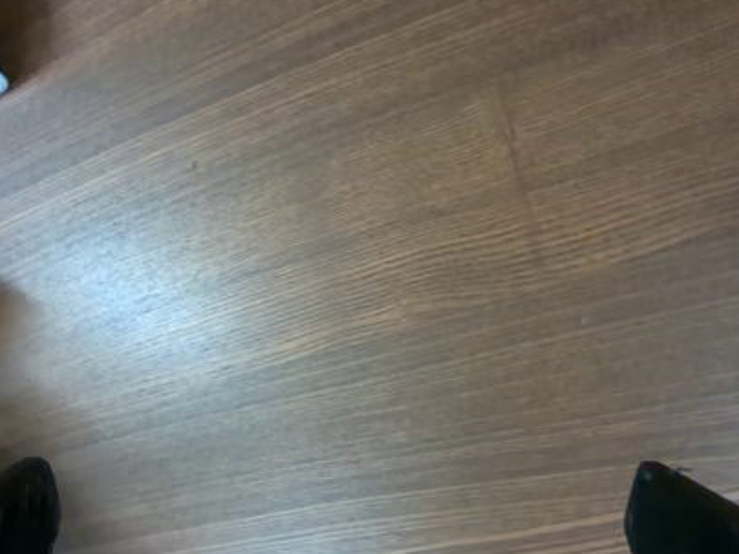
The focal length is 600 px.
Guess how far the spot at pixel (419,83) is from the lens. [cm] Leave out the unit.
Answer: 30.7
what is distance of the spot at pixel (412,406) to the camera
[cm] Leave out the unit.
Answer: 32.1
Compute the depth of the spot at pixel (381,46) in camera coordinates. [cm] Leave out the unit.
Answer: 31.0
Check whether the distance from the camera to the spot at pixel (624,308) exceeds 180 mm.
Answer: yes
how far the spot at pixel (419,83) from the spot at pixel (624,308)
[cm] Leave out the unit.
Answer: 15.2
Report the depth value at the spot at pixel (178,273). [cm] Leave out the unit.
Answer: 34.7
